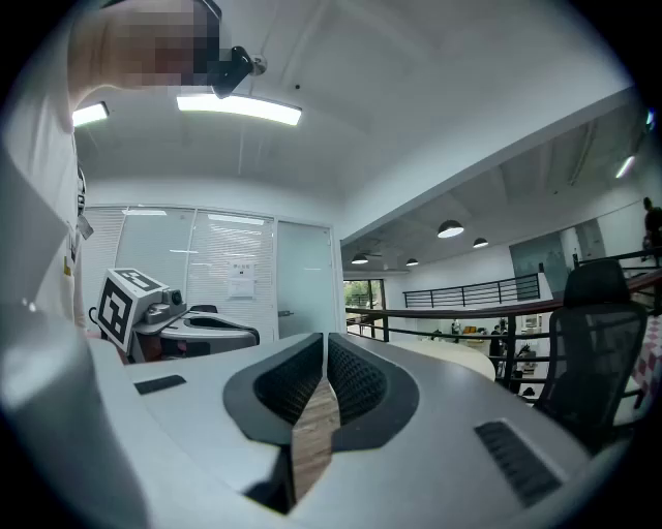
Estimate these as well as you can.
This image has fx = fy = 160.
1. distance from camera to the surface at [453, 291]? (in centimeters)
It's 595.9 centimeters away.
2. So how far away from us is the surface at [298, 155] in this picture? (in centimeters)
Approximately 249.9 centimeters.
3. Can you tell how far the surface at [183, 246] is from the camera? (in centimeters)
155.6 centimeters.
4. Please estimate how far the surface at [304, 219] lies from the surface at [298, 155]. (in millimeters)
My estimate is 1245 millimeters.
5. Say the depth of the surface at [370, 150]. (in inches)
Roughly 83.1 inches from the viewpoint.
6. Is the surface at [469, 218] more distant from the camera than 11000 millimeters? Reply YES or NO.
NO.
